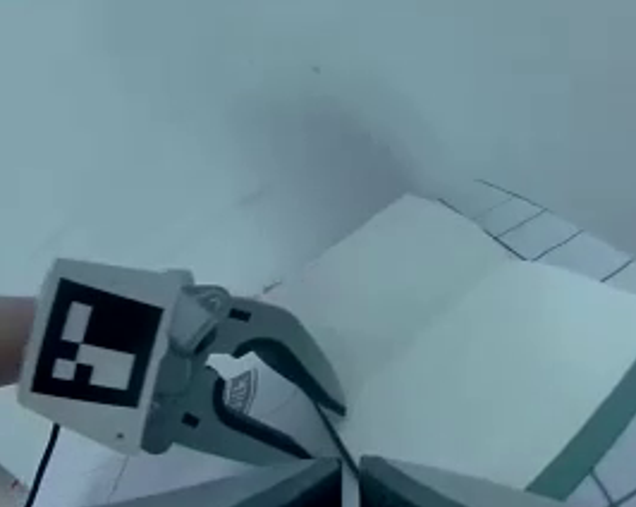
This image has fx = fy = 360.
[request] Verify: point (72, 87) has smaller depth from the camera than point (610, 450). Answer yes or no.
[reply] no
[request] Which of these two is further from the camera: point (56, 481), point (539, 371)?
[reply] point (56, 481)
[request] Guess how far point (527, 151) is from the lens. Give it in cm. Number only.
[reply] 52.6
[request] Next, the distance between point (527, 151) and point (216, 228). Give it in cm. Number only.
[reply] 53.2
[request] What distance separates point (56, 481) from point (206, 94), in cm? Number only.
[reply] 63.7
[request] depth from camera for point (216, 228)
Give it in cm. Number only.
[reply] 60.6
